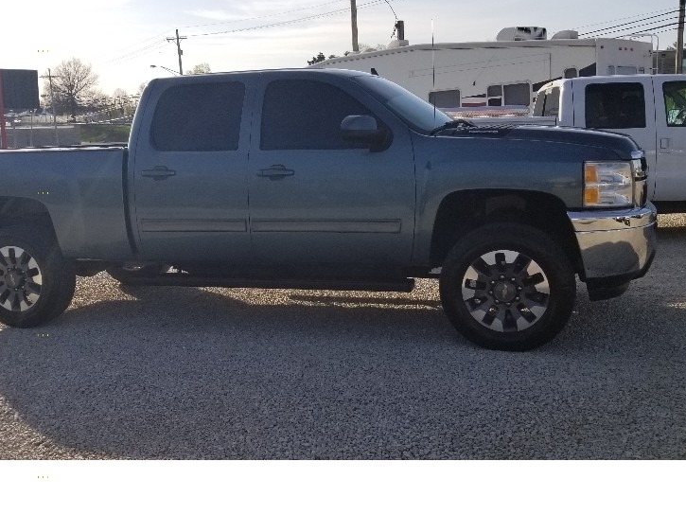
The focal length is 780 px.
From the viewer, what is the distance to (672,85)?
8981mm

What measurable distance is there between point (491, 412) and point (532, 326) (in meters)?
1.03

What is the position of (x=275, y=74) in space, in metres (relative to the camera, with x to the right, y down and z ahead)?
(-0.46, -1.27, 5.34)

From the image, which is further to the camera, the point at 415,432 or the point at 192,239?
the point at 192,239

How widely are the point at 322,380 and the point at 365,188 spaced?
130 centimetres

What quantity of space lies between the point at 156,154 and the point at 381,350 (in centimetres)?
207

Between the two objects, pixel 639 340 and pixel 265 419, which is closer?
pixel 265 419

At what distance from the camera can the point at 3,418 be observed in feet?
13.2

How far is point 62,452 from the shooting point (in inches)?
143

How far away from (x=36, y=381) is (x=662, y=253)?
247 inches

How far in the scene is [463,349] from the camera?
4945 mm

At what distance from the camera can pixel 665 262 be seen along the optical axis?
7.63 m

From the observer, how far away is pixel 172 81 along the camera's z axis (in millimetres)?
5522

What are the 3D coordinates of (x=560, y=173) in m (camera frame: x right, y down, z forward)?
(1.33, -0.51, 4.75)

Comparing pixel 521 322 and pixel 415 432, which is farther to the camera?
pixel 521 322

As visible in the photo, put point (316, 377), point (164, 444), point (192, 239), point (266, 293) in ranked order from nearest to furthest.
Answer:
1. point (164, 444)
2. point (316, 377)
3. point (192, 239)
4. point (266, 293)

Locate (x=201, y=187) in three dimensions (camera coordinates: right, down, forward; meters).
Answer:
(-0.97, -0.48, 5.30)

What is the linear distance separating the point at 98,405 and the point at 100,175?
6.29 feet

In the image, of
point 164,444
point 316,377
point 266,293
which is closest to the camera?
point 164,444

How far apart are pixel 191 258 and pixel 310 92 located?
1427mm

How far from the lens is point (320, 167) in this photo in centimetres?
511

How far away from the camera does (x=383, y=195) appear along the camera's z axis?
5003mm

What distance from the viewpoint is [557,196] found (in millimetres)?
4795
